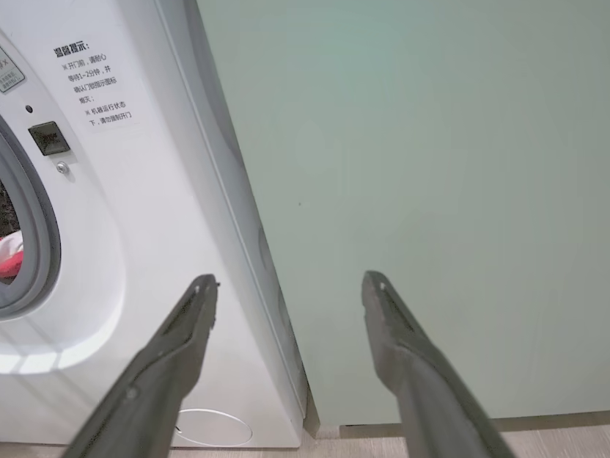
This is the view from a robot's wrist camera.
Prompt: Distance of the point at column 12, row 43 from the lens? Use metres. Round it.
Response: roughly 0.19 metres

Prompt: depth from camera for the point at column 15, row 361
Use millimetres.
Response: roughly 410 millimetres

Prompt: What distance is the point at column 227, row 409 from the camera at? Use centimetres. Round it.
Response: roughly 42 centimetres

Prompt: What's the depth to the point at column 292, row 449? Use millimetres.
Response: roughly 495 millimetres

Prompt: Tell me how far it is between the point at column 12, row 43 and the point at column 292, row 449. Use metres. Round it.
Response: roughly 0.54 metres

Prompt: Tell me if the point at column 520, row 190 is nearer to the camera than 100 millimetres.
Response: no

